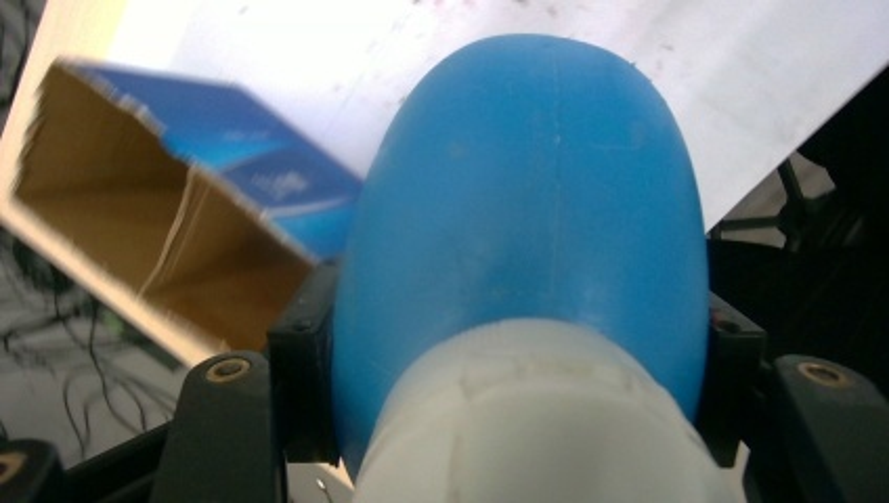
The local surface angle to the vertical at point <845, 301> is 24 degrees.
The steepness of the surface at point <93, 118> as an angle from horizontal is 89 degrees.
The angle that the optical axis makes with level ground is 69 degrees.
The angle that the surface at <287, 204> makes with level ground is 87 degrees.
